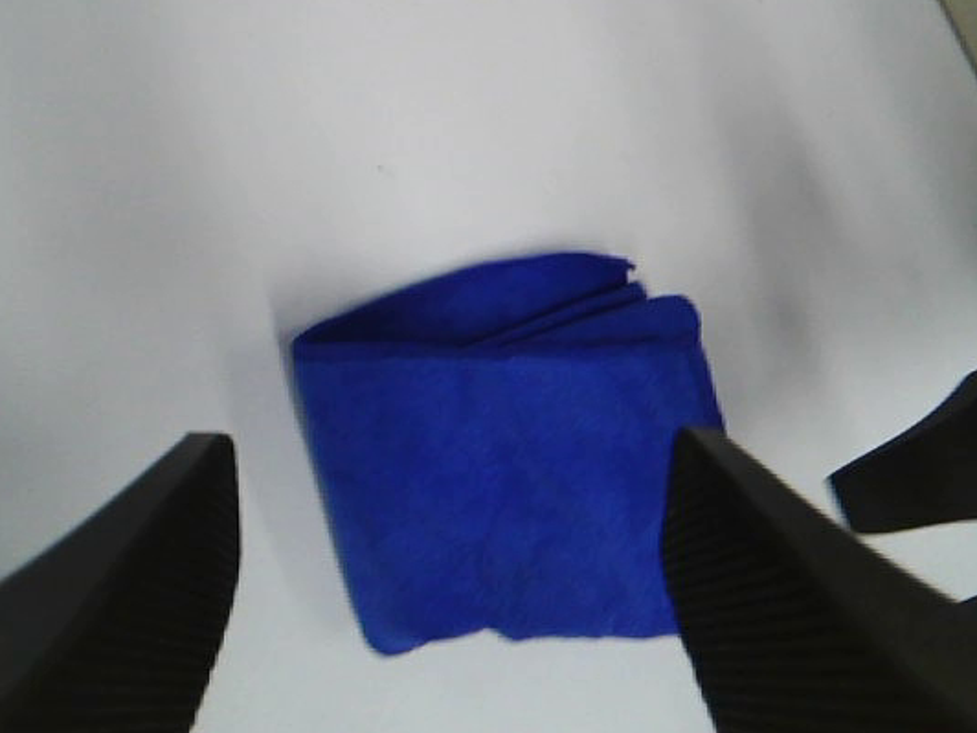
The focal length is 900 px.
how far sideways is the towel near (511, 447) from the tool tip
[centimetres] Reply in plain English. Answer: The lateral offset of the towel near (511, 447) from the gripper fingertips is 2.5 centimetres right.
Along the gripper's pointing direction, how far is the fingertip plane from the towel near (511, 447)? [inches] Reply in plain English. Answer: The forward distance from the fingertips along the gripper's pointing direction to the towel near (511, 447) is 7.3 inches.
